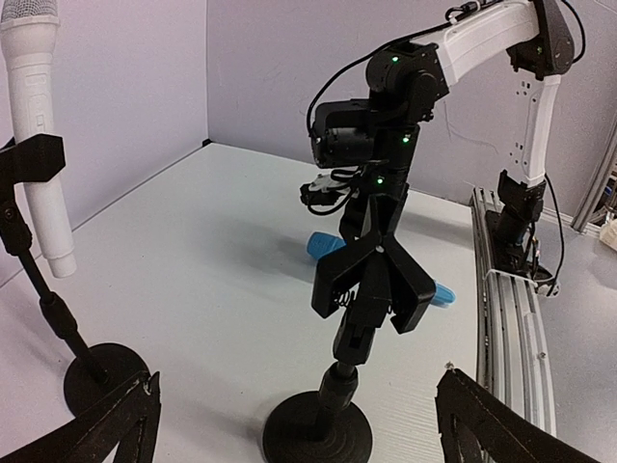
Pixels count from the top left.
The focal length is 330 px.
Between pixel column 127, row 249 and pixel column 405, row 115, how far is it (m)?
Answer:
0.464 metres
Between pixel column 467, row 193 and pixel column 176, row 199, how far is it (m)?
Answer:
0.670 metres
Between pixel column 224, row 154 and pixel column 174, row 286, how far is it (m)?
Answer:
0.469 metres
